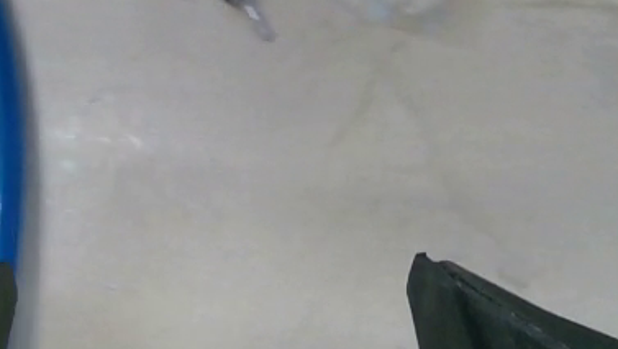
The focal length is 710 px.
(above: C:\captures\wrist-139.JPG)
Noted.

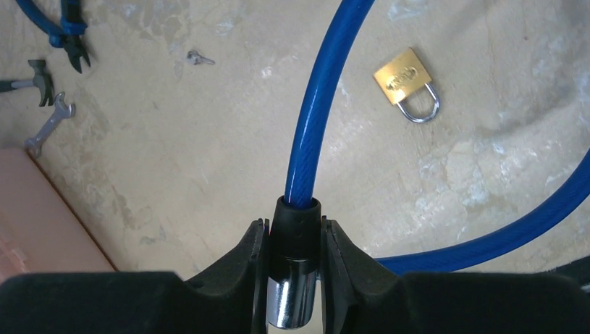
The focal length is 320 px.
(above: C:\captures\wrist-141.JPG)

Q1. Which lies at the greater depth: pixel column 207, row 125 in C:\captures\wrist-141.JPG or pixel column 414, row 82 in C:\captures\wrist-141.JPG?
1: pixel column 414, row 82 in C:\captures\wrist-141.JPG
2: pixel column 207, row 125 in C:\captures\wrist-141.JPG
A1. 2

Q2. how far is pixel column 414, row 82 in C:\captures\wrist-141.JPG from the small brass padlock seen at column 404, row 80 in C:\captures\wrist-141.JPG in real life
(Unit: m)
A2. 0.008 meters

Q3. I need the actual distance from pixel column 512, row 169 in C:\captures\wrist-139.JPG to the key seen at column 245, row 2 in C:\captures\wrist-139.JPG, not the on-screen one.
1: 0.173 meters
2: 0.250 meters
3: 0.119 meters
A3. 3

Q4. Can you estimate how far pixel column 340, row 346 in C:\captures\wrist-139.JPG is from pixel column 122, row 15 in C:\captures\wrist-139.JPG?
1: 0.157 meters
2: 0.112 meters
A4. 1

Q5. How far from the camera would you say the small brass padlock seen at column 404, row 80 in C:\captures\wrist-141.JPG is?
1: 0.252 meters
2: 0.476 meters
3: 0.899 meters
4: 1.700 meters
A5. 1

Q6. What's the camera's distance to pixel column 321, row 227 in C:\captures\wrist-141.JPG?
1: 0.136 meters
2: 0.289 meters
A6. 1

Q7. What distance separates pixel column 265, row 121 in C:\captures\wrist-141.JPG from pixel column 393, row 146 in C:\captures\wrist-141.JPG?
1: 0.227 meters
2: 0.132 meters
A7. 2

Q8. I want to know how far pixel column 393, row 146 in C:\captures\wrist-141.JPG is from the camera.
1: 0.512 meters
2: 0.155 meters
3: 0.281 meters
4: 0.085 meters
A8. 3

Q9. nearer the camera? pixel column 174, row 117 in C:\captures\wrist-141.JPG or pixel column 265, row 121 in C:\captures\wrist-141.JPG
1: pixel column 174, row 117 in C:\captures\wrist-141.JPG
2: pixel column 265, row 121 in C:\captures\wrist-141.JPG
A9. 2

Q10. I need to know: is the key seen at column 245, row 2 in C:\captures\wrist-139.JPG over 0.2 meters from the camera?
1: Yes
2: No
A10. 1

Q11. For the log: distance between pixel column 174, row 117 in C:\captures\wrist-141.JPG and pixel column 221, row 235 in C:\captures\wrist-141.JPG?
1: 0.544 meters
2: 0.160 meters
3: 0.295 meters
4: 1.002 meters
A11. 2

